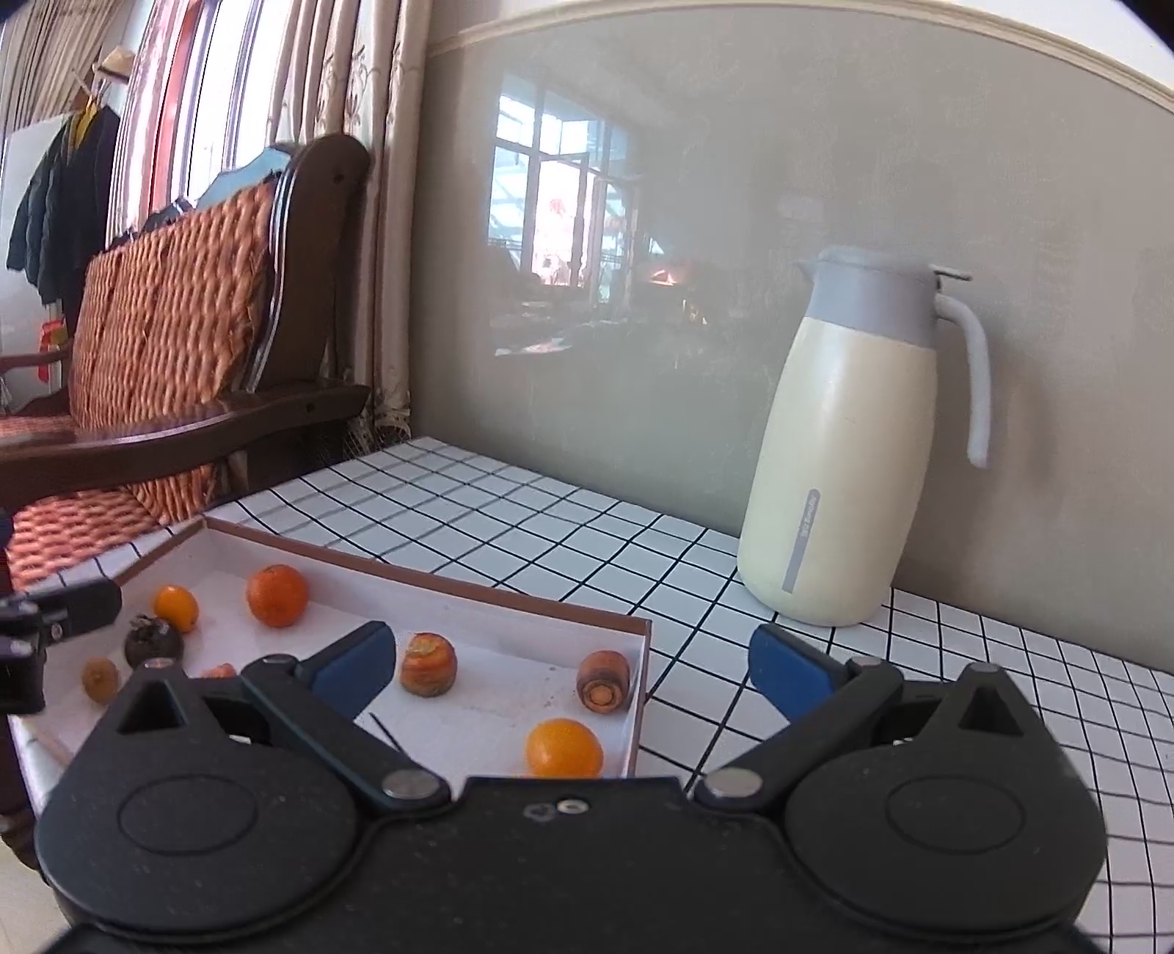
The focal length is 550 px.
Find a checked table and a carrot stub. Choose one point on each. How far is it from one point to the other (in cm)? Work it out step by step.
Checked table: pixel (558, 528), depth ≈ 50.4 cm
Carrot stub: pixel (604, 681), depth ≈ 28.5 cm
Offset across the image ≈ 7.7 cm
Depth offset = 50.4 − 28.5 = 21.9 cm
Distance = √(offset across the image² + depth offset²) = √(7.7² + 21.9²) = 23.2 cm
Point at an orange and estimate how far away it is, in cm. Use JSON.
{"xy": [563, 747], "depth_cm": 23.7}
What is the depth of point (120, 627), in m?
0.265
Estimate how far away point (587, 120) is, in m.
0.499
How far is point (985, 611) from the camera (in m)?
0.421
